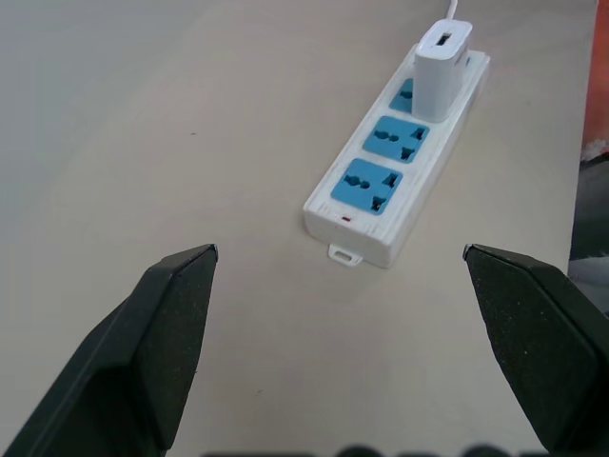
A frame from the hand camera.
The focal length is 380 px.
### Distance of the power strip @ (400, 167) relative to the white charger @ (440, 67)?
approx. 0.060 m

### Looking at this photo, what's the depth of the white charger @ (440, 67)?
approx. 0.214 m

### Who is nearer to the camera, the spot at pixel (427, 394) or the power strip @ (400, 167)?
the spot at pixel (427, 394)

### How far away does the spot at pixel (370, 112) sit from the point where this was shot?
approx. 0.262 m

